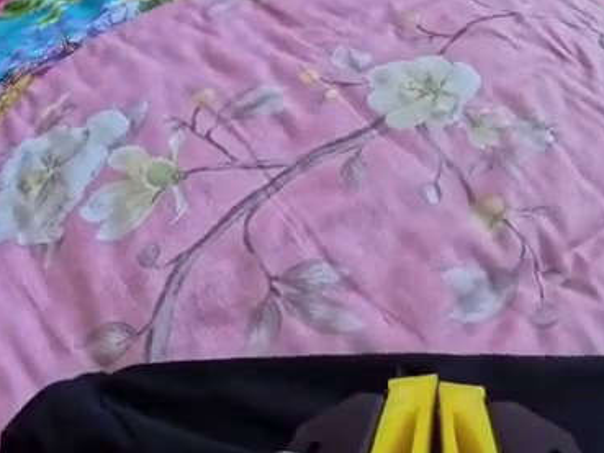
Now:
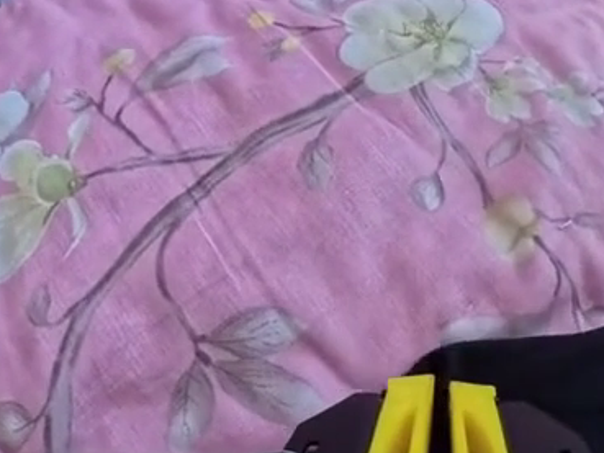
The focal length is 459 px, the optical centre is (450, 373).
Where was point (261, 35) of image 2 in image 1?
[310, 86]
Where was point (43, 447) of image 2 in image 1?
[142, 352]
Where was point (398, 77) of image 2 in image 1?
[407, 118]
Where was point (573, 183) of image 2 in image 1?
[531, 187]
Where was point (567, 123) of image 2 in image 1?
[527, 148]
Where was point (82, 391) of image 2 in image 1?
[181, 312]
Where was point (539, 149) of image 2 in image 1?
[507, 165]
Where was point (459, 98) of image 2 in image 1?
[449, 132]
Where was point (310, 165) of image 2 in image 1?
[349, 173]
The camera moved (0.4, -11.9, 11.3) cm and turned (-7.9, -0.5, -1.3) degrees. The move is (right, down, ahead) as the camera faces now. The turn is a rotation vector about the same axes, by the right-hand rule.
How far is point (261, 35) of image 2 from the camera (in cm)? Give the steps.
In image 1: (310, 86)
Lens distortion: too large to triangulate
Depth by eye ≈ 30.1 cm
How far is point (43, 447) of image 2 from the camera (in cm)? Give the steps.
In image 1: (142, 352)
Lens distortion: too large to triangulate
Depth by eye ≈ 22.5 cm
